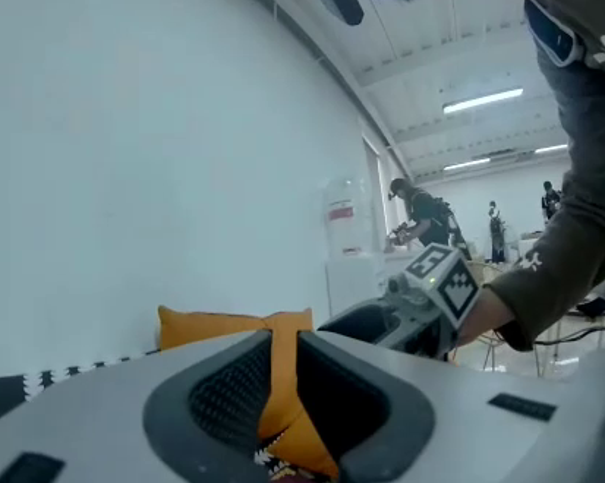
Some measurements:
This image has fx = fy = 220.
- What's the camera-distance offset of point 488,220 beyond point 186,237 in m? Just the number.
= 3.772
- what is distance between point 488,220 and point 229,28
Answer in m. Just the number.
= 5.993
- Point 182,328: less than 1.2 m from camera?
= yes
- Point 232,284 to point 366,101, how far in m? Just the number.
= 2.741
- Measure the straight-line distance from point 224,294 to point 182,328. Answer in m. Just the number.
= 0.247
